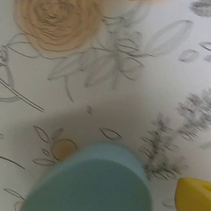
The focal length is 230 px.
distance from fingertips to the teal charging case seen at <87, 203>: 0.007 m
